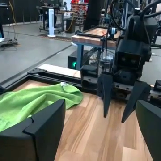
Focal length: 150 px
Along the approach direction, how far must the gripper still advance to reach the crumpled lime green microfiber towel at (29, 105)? Approx. 263 millimeters.
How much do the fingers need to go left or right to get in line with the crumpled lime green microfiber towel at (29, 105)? Maybe 184 millimeters left.
